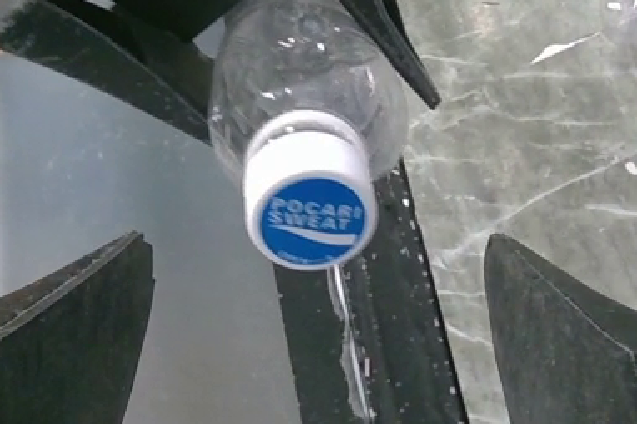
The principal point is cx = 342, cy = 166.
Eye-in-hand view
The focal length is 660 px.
> Determine the 3D coordinates of the blue label in the camera frame, defined as x right, y down, z forward, and express them in inches.
[-0.2, 0.5, 5.8]
